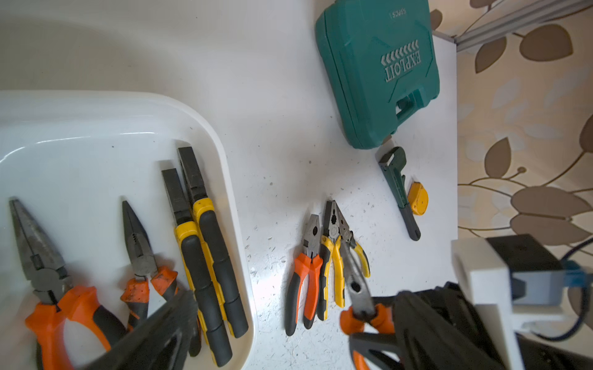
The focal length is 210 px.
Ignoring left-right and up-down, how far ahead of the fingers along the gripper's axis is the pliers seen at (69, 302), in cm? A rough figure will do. It's 4 cm.
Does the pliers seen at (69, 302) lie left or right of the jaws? For the pliers seen at (69, 302), it's left.
